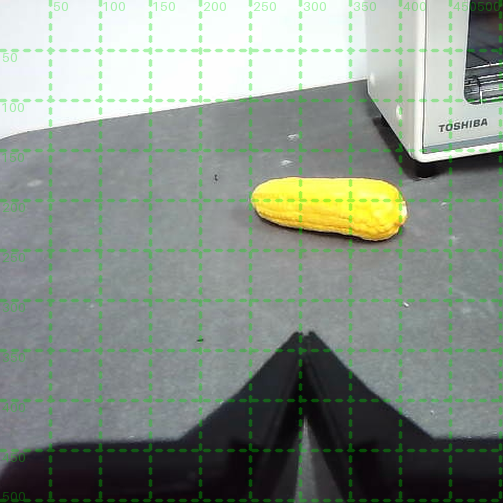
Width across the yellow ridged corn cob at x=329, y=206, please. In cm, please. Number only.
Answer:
4.3
